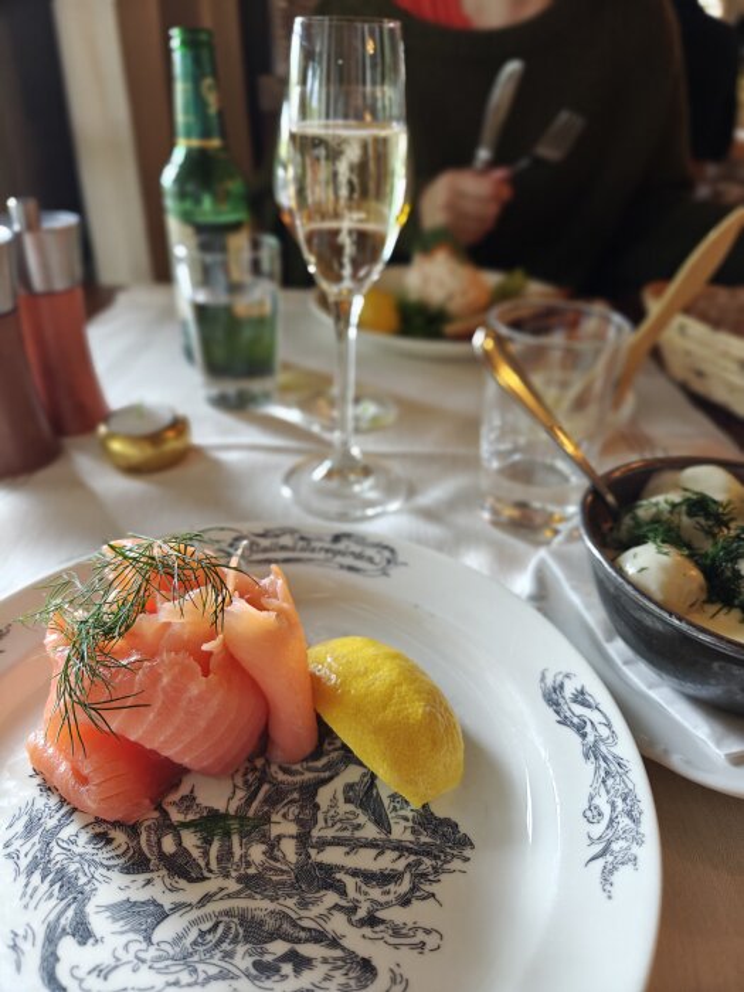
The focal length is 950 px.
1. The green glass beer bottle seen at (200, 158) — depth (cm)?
67.2
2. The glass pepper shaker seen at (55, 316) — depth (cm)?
60.5
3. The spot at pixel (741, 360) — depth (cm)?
64.9
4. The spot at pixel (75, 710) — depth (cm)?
39.8
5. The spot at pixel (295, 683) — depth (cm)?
40.9
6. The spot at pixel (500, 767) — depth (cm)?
41.5
